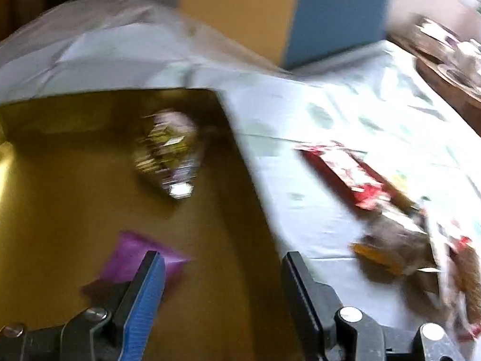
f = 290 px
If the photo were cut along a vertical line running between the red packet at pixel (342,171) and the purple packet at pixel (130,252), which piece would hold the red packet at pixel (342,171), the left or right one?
Right.
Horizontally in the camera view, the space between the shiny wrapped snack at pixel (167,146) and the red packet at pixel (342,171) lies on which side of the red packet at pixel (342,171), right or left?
Left.
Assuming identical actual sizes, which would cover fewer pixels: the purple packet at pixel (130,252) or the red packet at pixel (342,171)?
The red packet.
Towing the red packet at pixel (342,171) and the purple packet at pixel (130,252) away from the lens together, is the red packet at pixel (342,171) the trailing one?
No.
